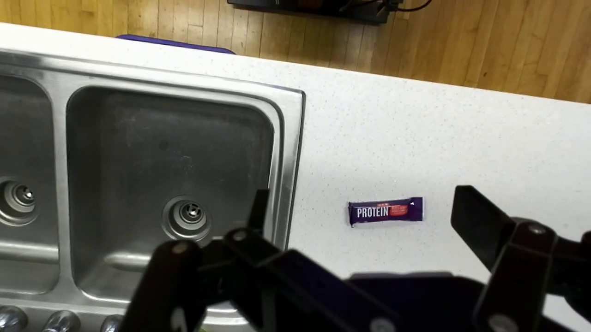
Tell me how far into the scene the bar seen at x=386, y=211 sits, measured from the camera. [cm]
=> 62.5
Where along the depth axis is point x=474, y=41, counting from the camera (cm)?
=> 139.1
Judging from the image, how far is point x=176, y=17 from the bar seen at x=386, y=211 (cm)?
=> 117.8
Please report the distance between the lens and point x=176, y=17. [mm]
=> 1344
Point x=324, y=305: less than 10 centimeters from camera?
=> Yes
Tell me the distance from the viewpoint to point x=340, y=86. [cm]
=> 57.8
